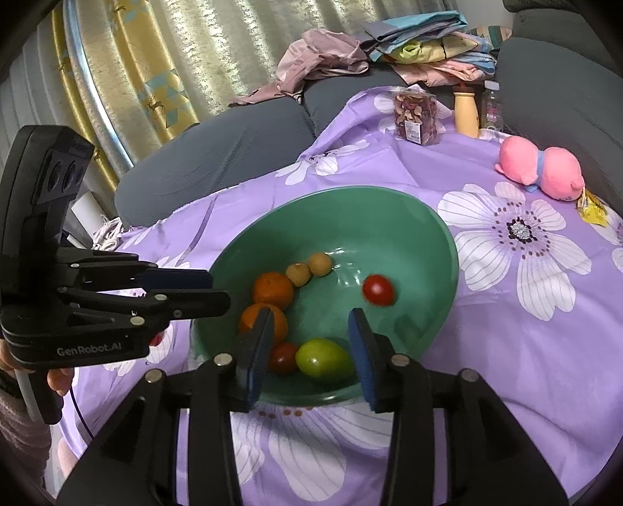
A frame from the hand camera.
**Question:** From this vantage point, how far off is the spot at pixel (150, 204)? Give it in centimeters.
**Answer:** It's 65.9 centimeters away.

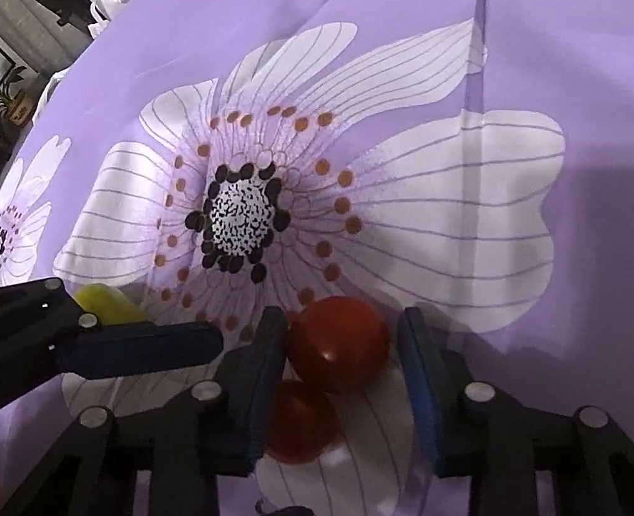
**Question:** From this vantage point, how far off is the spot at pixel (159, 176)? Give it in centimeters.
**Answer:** It's 17.8 centimeters away.

